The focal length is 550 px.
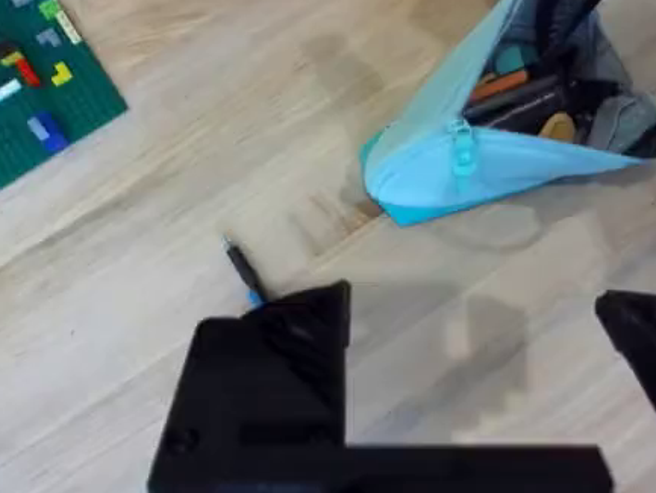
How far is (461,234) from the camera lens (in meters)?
0.460

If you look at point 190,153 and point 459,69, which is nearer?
point 459,69

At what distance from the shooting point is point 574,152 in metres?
0.382

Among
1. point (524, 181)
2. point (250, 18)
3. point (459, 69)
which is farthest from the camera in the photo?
point (250, 18)

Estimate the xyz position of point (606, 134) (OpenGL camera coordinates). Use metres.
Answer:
(0.220, 0.088, -0.428)

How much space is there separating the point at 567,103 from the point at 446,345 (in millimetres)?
221

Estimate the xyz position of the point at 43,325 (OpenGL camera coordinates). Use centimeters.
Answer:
(-23.2, -6.4, -45.9)

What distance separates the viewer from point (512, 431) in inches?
17.14

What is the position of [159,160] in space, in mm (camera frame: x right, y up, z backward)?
(-143, 73, -477)

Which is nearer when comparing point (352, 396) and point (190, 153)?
point (352, 396)

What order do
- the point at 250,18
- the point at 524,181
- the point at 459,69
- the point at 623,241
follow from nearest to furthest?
the point at 459,69, the point at 524,181, the point at 623,241, the point at 250,18

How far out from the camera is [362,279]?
0.456m

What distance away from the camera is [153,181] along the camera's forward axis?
474 mm

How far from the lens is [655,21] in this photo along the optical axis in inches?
19.01

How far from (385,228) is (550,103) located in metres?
0.168

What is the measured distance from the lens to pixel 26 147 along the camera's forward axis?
1.569 feet

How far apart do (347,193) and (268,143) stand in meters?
0.080

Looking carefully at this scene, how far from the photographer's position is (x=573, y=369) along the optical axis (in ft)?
1.447

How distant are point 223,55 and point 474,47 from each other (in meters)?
0.221

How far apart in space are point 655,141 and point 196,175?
351 millimetres

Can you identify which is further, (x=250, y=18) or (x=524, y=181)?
(x=250, y=18)

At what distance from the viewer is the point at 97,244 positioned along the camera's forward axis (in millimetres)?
467

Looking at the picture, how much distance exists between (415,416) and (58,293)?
1.014 feet
